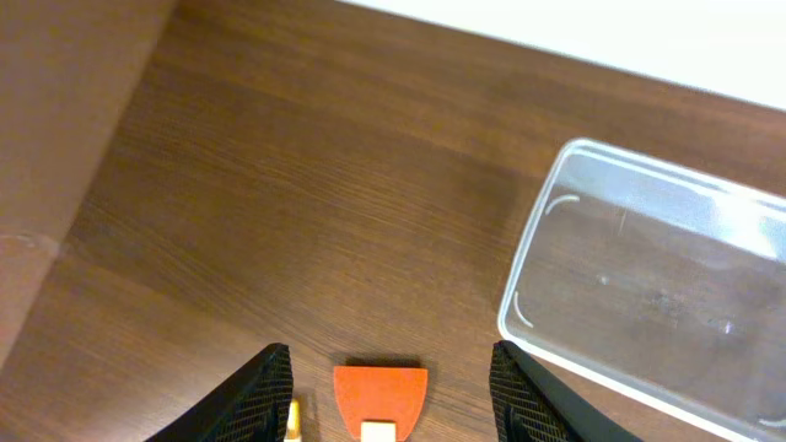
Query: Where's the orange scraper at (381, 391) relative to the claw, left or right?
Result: left
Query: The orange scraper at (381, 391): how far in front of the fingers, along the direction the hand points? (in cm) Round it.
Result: 22
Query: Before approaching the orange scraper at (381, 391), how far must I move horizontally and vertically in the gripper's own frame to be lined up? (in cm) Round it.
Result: 1 to the left, then 26 down
